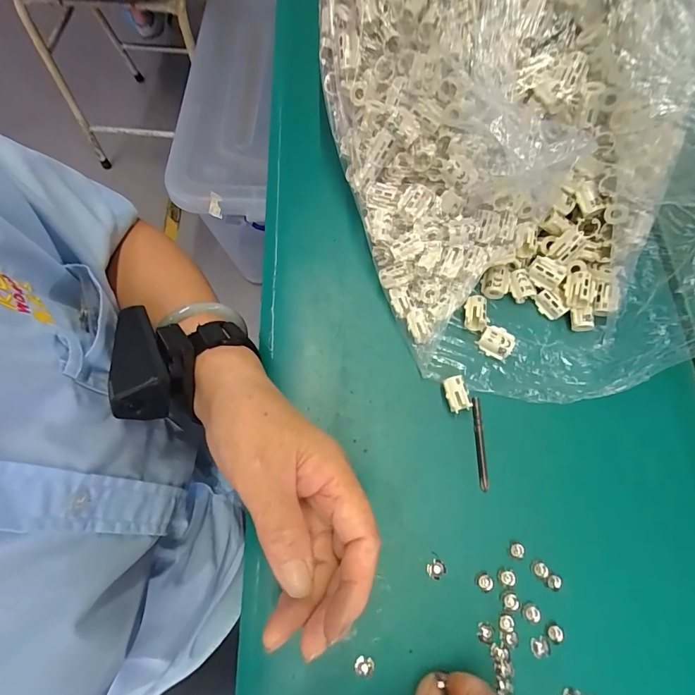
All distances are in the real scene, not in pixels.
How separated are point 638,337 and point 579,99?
151 millimetres

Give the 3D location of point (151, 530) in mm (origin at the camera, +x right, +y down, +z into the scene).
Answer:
(-122, 114, 246)

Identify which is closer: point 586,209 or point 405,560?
point 405,560

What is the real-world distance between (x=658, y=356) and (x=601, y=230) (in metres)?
0.095

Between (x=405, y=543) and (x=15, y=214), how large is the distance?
286 mm

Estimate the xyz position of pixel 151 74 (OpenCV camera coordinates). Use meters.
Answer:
(-0.678, -0.946, 1.368)

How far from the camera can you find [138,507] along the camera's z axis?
0.780 ft

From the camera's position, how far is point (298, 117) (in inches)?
15.99

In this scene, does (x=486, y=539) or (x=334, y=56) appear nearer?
(x=486, y=539)

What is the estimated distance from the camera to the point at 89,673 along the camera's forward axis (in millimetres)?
194

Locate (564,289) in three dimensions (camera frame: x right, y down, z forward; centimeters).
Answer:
(15.0, -4.0, 27.2)

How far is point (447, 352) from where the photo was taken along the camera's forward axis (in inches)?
10.83

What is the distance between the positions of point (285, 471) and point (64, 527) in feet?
0.379

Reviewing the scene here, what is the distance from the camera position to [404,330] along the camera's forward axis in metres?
0.275

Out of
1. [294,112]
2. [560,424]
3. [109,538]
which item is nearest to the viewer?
[109,538]

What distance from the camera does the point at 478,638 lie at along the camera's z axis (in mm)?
222

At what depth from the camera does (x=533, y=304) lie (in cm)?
28.7

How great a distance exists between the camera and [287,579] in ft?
0.590

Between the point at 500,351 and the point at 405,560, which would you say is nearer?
the point at 405,560

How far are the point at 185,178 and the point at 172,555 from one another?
67.3 cm

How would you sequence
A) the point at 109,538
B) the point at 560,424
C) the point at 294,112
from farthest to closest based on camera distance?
the point at 294,112
the point at 560,424
the point at 109,538

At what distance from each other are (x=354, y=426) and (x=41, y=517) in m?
0.168

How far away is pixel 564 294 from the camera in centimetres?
27.2
